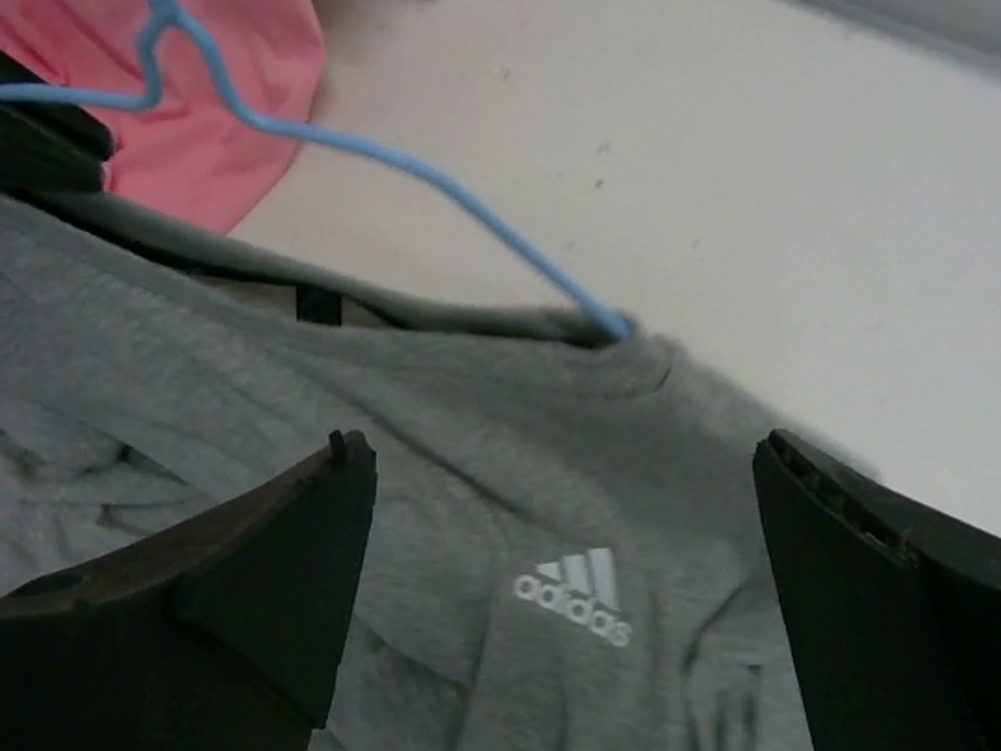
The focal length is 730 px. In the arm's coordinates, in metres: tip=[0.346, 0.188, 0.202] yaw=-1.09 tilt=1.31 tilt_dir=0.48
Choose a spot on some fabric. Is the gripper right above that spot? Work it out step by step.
Fabric: at (566, 614)
Going straight down, the gripper lands at: (576, 580)
Gap right in the picture ≈ -0.005 m
Gap up in the picture ≈ -0.013 m
Picture right, in the arm's axes = (cos(yaw), sin(yaw)) = (cos(-1.09), sin(-1.09)) = (0.462, -0.887)
Picture up, in the arm's axes = (-sin(yaw), cos(yaw)) = (0.887, 0.462)
Move = gap right × picture right + gap up × picture up = -0.005 × (0.462, -0.887) + (-0.013) × (0.887, 0.462) = (-0.014, -0.002) m
Goal = tip + move = (0.346, 0.188) + (-0.014, -0.002) = (0.332, 0.186) m
Length of the move = √((-0.014)² + (-0.002)²) = 0.014 m
Lined up (within 0.02 m)? 0.014 < 0.02, so yes
